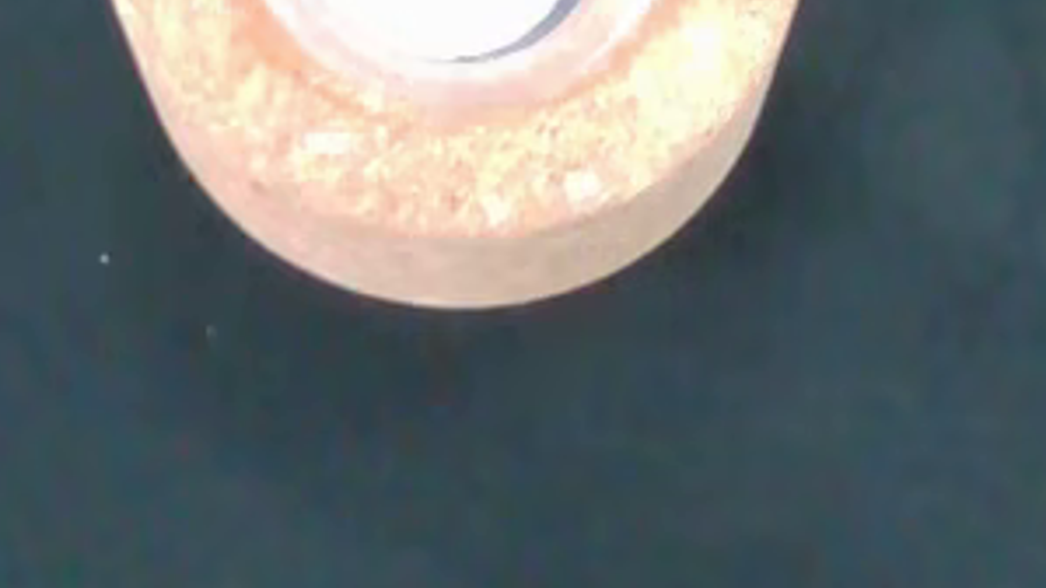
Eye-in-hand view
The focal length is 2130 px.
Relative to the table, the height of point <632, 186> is 2.7 cm.
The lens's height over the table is 24.7 cm.
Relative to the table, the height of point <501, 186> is 2.7 cm.
